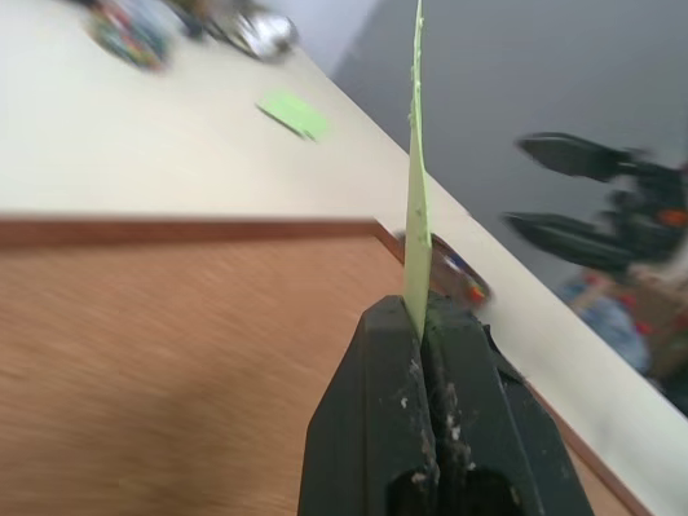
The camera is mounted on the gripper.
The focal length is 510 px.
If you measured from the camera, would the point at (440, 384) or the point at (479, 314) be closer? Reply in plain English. The nearer one is the point at (440, 384).
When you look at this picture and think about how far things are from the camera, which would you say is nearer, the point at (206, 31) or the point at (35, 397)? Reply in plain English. Should be the point at (35, 397).
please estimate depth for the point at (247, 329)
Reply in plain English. The camera is 228mm from the point at (247, 329).
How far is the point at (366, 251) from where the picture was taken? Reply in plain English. Close to 358mm.
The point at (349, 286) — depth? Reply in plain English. 307mm from the camera.
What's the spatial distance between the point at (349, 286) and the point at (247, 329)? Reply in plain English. ~93mm
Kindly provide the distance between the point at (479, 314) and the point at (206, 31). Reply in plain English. They're about 448mm apart.
